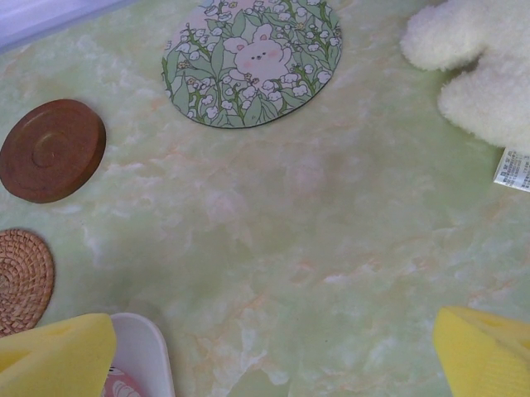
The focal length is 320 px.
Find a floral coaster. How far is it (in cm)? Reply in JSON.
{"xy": [245, 61], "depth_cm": 31.3}
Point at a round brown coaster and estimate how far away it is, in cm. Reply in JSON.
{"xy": [52, 150], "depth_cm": 31.1}
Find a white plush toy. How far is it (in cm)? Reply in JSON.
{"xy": [450, 35], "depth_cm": 22.9}
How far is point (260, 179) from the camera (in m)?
0.27
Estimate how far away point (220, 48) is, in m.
0.33
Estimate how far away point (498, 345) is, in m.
0.07
